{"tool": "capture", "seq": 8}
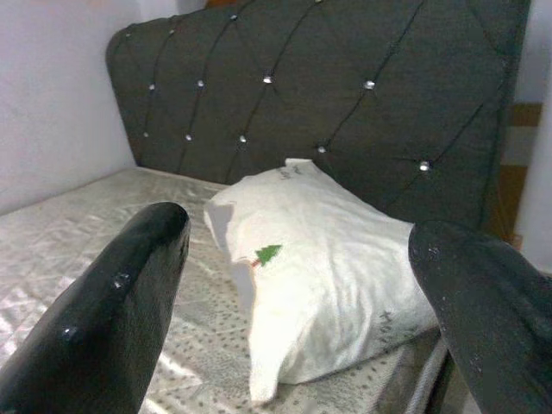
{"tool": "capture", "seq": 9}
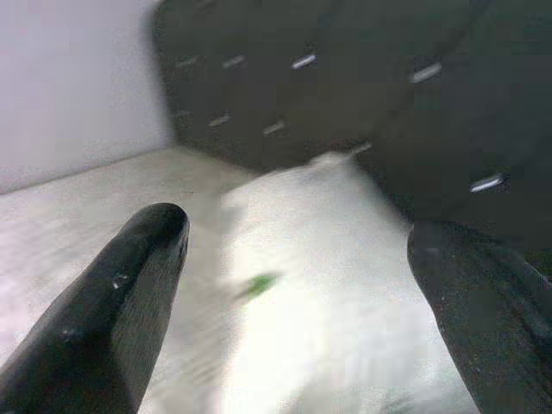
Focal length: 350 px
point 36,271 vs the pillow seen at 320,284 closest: pillow seen at 320,284
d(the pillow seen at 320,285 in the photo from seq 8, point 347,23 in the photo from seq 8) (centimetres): 59.5
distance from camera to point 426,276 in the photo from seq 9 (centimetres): 9.4
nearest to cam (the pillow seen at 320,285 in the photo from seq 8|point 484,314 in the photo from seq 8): point 484,314 in the photo from seq 8
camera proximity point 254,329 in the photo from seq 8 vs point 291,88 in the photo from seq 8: point 254,329 in the photo from seq 8
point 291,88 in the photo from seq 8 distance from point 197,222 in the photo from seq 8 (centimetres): 45.2
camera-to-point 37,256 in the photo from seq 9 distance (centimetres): 84.9
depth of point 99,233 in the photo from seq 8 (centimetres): 100.8
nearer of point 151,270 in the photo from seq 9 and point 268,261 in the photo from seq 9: point 151,270 in the photo from seq 9
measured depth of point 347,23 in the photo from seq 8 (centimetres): 77.6
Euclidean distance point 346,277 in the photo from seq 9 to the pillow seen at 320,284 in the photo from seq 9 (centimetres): 3.3
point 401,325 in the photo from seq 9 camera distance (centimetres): 38.0
